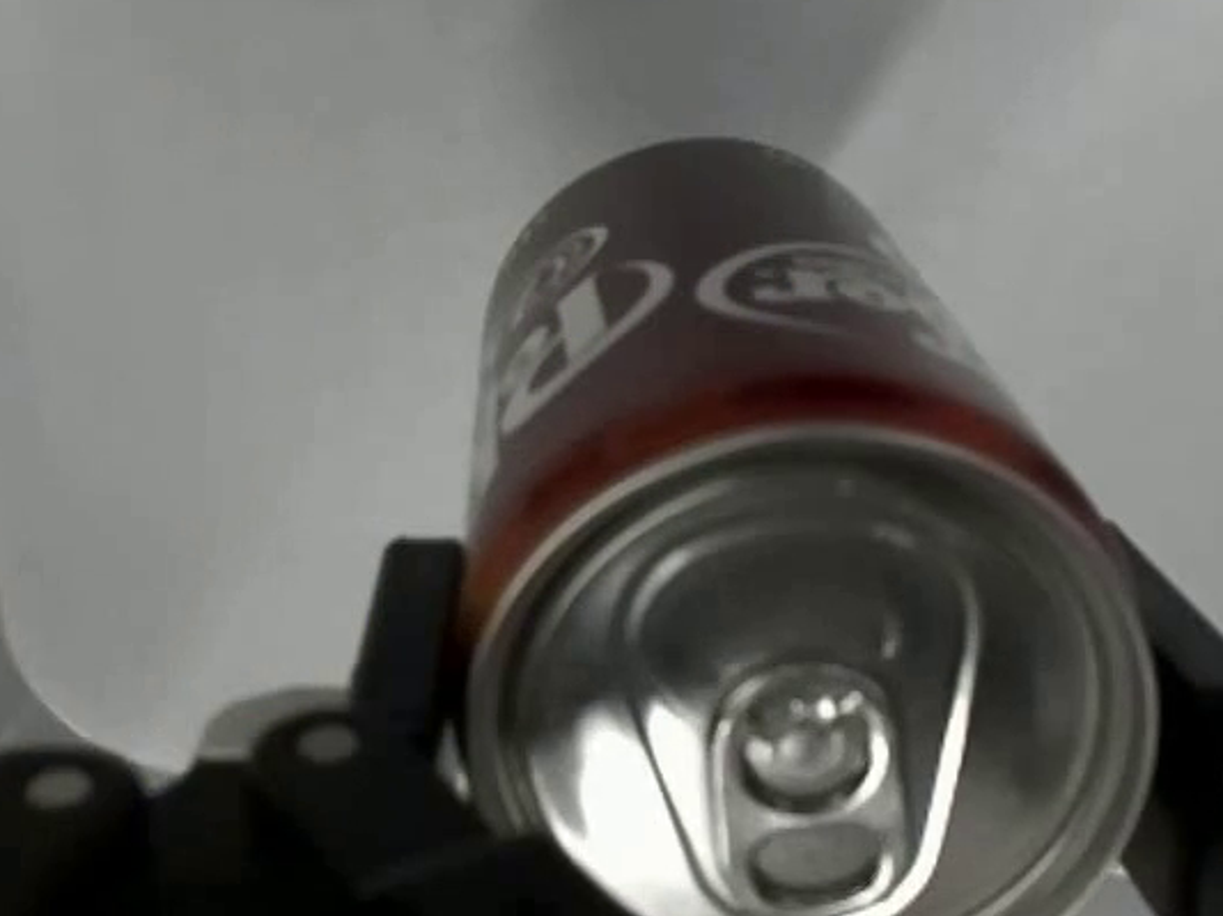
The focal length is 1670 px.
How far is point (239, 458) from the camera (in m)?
0.319
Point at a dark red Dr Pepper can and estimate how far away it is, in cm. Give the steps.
Location: (806, 682)
Edges: (468, 564), (1124, 578)
Size in pixels = sqrt((1124 - 468)**2 + (578 - 564)**2) = 656 px
True size ~ 5.2 cm
Distance from the camera = focal length * true size / size in pixels = 1670 * 5.2 / 656 = 13.2 cm
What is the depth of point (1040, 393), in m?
0.292
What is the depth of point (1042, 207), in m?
0.277
